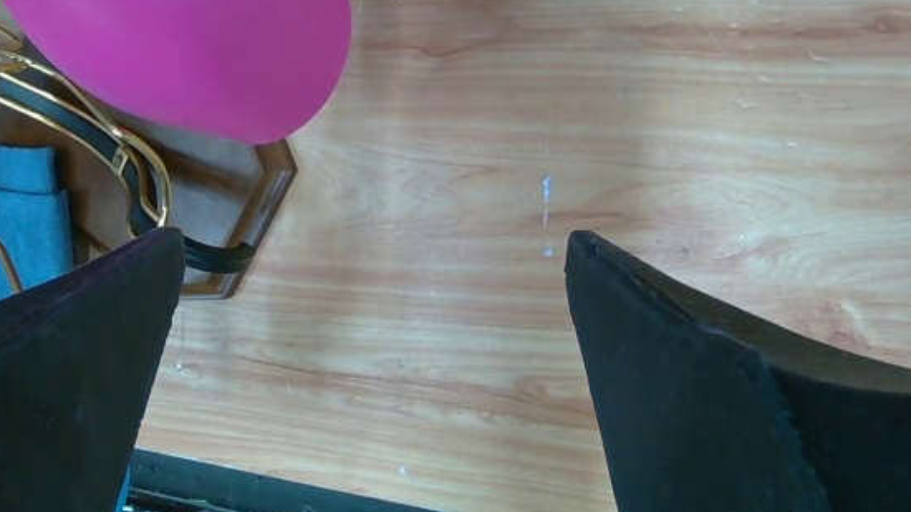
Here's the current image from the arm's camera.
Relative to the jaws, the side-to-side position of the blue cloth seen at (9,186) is 9.5 in to the left.
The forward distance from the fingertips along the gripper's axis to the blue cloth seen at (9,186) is 6.7 in.
